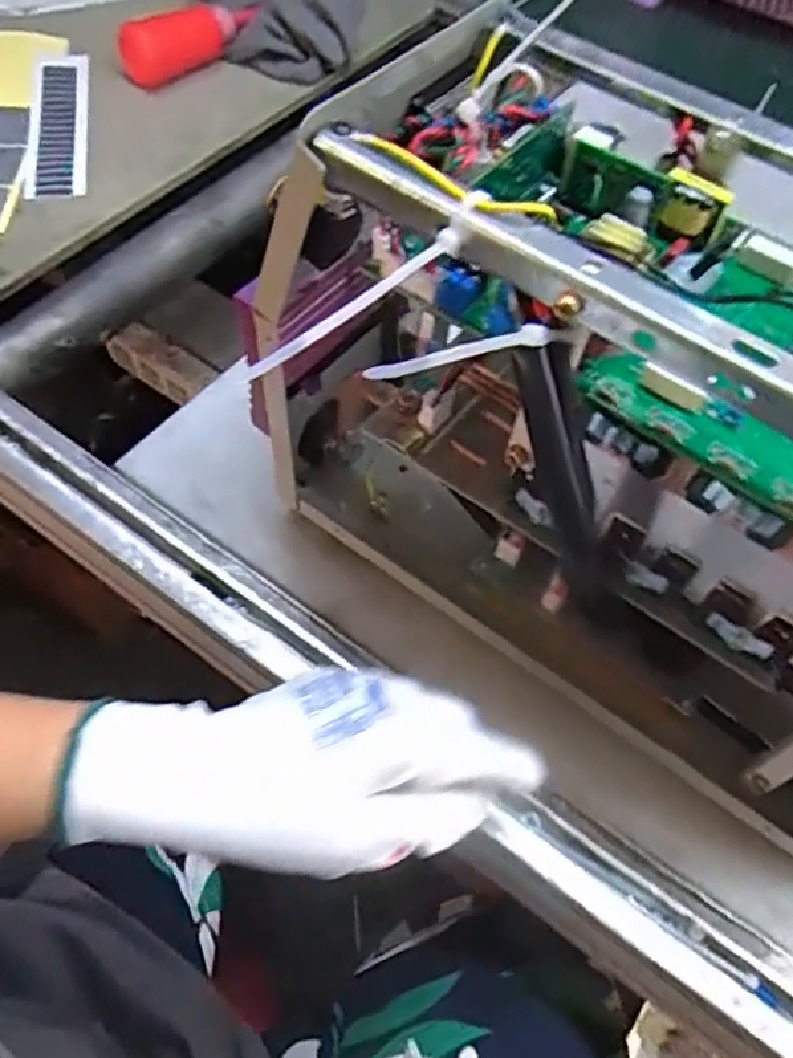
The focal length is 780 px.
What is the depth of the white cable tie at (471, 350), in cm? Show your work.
Endpoints: (361, 374), (556, 332)
True span ≈ 5.7 cm
Span in the image = √((556 − 361)² + (374 − 332)²) = 199 px
Depth = focal length × true span / span in the image = 780 × 5.7 / 199 = 22.3 cm
